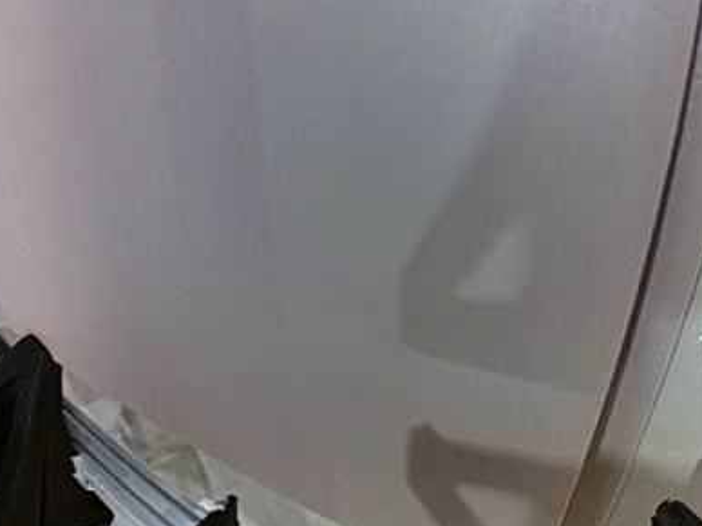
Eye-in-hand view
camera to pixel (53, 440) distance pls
212 mm or so.
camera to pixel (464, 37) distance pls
108 mm or so.
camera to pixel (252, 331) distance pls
186 mm or so.
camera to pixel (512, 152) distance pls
109 mm or so.
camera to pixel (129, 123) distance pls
203 mm or so.
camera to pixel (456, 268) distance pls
126 mm or so.
